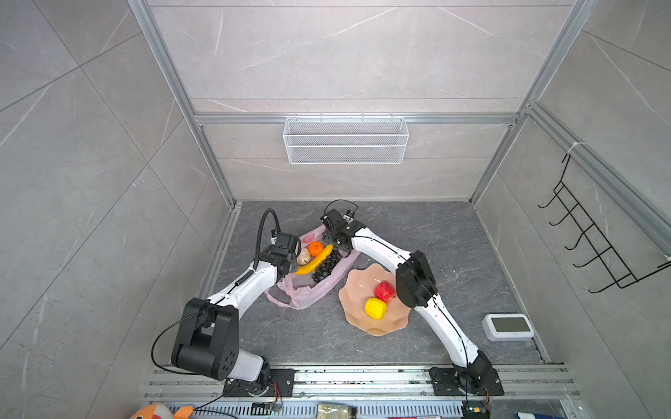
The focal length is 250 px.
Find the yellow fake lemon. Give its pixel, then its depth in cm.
(374, 306), 83.8 cm
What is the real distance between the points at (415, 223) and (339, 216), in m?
0.461
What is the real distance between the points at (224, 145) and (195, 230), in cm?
36.1
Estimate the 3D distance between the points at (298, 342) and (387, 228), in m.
0.583
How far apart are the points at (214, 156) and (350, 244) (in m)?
0.713
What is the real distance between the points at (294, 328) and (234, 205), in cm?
69.6
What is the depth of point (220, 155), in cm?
108.5
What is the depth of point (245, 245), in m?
1.079
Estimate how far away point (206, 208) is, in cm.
105.0
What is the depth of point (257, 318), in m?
0.876
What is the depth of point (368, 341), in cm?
83.0
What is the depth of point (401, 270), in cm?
62.7
